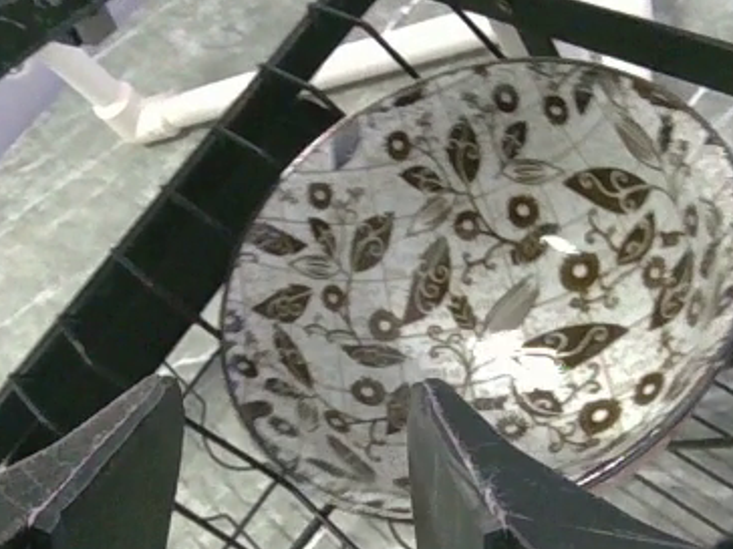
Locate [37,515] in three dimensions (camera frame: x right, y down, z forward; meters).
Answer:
(-0.032, 0.023, 0.083)

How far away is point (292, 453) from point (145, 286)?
2.61 inches

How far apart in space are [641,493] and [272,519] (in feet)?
0.645

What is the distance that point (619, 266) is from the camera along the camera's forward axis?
0.711 ft

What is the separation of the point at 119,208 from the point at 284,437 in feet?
1.595

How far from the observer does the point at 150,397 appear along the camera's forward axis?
128 millimetres

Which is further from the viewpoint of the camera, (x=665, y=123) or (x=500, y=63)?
(x=500, y=63)

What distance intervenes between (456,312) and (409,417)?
10.1 cm

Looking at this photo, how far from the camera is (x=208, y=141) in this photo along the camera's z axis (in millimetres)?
247

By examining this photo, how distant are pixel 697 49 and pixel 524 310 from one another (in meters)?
0.075

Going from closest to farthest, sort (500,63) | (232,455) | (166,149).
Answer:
(500,63)
(232,455)
(166,149)

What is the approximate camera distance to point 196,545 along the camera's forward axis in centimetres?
49.3

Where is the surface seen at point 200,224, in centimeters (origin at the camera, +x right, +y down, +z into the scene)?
(-4.8, -1.4, 24.8)

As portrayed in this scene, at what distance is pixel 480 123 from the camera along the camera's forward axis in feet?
0.746

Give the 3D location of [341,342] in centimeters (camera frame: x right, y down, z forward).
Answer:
(-0.7, 1.8, 23.4)

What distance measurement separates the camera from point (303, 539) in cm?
45.4

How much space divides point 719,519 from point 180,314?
260mm

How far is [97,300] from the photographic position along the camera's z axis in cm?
24.1

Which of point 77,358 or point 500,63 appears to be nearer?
point 500,63

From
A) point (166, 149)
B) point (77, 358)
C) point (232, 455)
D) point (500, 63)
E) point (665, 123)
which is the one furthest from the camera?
point (166, 149)

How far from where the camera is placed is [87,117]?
2.440 ft

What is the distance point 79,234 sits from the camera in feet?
2.213

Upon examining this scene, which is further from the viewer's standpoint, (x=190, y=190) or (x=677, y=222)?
(x=190, y=190)
